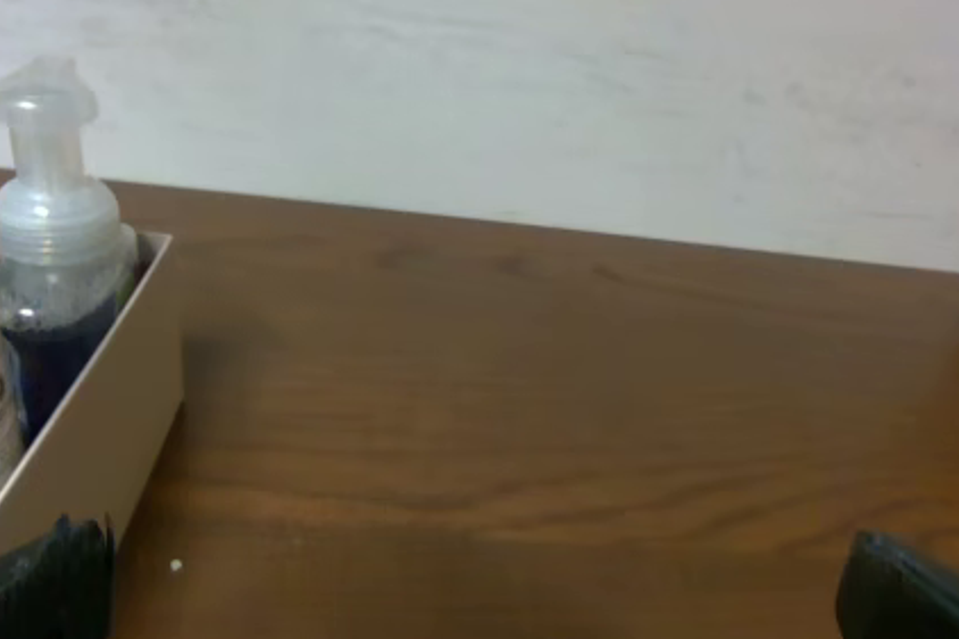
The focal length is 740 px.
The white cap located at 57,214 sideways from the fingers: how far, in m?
Close to 0.145 m left.
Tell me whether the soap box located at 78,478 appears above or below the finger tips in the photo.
The soap box located at 78,478 appears above the finger tips in the photo.
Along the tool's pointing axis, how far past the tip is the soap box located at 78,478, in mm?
About 125 mm.
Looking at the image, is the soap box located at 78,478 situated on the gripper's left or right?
Left.
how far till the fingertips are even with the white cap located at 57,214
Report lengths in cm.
It's 17.3 cm.
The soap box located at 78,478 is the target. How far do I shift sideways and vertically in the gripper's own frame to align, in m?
The gripper should go 0.131 m left and 0.079 m down.
